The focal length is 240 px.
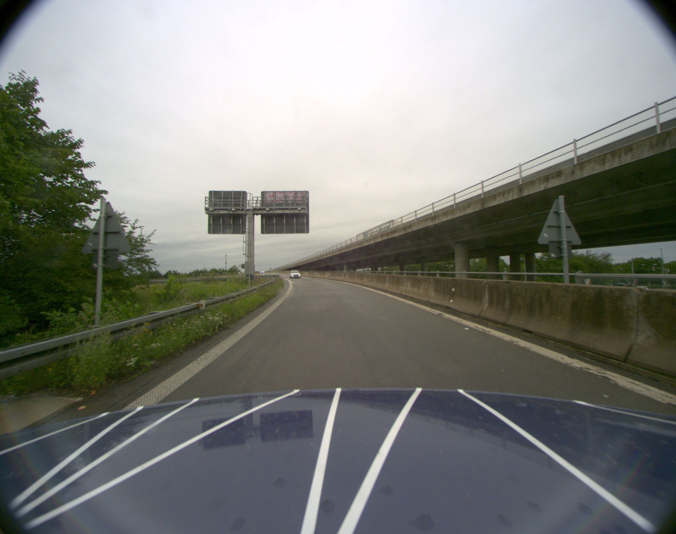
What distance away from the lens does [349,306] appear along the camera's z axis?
34.6 feet

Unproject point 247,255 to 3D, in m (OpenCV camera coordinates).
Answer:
(-8.57, -1.27, 22.16)

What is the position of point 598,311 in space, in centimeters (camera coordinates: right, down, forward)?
(393, 63, 361)

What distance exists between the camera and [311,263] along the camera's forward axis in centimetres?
7363

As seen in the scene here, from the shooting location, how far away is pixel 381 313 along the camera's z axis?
9.07m

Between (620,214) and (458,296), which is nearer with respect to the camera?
(458,296)

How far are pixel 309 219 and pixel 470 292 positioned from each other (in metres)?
19.0

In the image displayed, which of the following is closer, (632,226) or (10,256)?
(10,256)

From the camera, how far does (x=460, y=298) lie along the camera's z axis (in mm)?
7347

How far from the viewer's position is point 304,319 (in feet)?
26.5

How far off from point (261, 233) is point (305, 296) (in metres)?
11.4

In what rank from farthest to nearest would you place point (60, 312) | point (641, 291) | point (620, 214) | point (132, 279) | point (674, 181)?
point (620, 214)
point (674, 181)
point (132, 279)
point (60, 312)
point (641, 291)

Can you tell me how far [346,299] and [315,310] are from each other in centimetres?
340

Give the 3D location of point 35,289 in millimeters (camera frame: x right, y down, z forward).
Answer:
(-6512, 413, 5088)

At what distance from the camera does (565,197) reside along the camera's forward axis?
12.1 m

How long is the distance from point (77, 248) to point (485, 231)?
2175 centimetres

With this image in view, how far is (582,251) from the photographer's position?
5.35 m

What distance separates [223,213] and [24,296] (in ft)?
62.1

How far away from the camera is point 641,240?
2095cm

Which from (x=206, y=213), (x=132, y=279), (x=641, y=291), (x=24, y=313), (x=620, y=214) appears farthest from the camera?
(x=206, y=213)

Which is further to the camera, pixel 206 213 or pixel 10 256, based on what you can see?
pixel 206 213

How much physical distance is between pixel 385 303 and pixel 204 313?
299 inches

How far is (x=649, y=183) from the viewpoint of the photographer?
33.4ft
